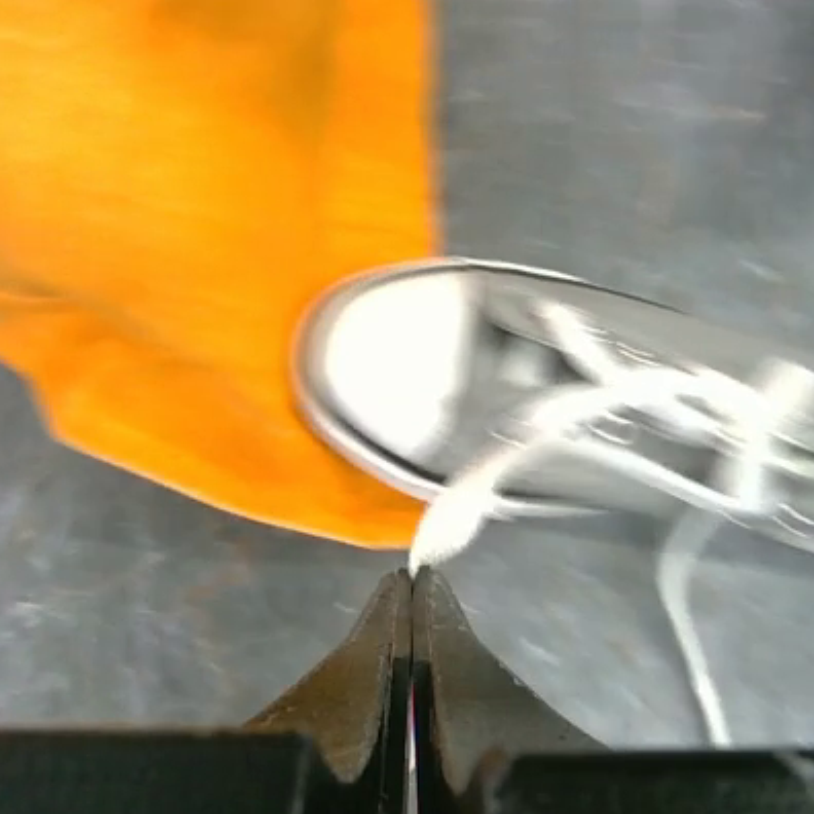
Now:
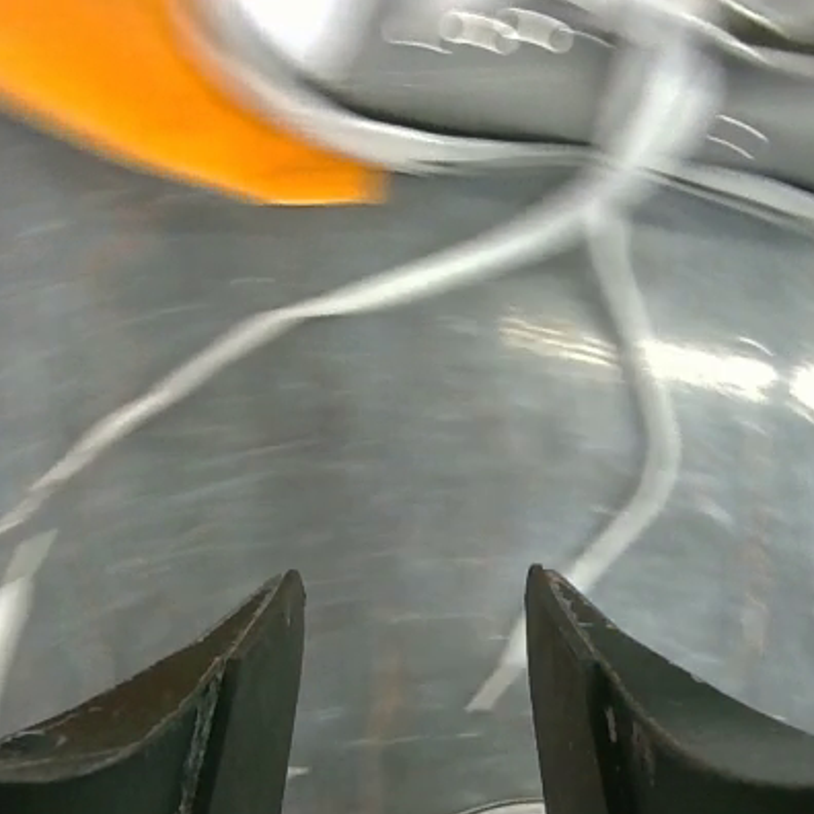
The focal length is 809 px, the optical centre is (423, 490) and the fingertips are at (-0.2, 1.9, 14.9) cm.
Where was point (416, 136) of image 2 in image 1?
[499, 504]
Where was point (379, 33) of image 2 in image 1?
[477, 430]
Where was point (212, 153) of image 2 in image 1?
[309, 510]
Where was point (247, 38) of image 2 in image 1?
[351, 433]
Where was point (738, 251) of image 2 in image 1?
[788, 580]
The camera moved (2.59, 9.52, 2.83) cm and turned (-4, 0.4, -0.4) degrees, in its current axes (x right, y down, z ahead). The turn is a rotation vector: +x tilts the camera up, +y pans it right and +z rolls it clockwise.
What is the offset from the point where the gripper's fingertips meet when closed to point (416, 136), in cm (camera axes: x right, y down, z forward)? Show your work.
Match in image 1: (499, 504)
Lens distortion: small
Without the rotation = (499, 504) rotated by (4, -0.4, 0.4) degrees = (493, 448)
Disparity in y = 448 - 136 = 312 px
Pixels from centre = 448 - 490 = -42 px
Depth = (focal length × move down - pixels from centre × move ahead) / disparity = (809 × 9.52 - (-42) × 2.83) / 312 = (7701.68 - (-118.86)) / 312 = 7820.54 / 312 = 25.1 cm
Right of the camera = (x - centre x) × depth / focal length = (416 - 423) × 25.1 / 809 = -0.2 cm
Down from the camera = (y - centre y) × depth / focal length = (136 - 490) × 25.1 / 809 = -11.0 cm
Offset = (right, down, depth) - fingertips = (-0.2, -11.0, 25.1) - (-0.2, 1.9, 14.9) = (0.0, -12.9, 10.2) cm
Between the fingers? no
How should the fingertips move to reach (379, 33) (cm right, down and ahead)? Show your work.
Match in image 1: (477, 430)
Lens distortion: small
Without the rotation = (477, 430) rotated by (4, -0.4, 0.4) degrees = (472, 373)
Disparity in y = 373 - 33 = 340 px
Pixels from centre = 373 - 490 = -117 px
Depth = (focal length × move down - pixels from centre × move ahead) / disparity = (809 × 9.52 - (-117) × 2.83) / 340 = (7701.68 - (-331.11)) / 340 = 8032.79 / 340 = 23.6 cm
Right of the camera ≈ -1.3 cm
Down from the camera ≈ -13.5 cm
Offset = (right, down, depth) - fingertips = (-1.3, -13.5, 23.6) - (-0.2, 1.9, 14.9) = (-1.1, -15.4, 8.7) cm
Between the fingers? no
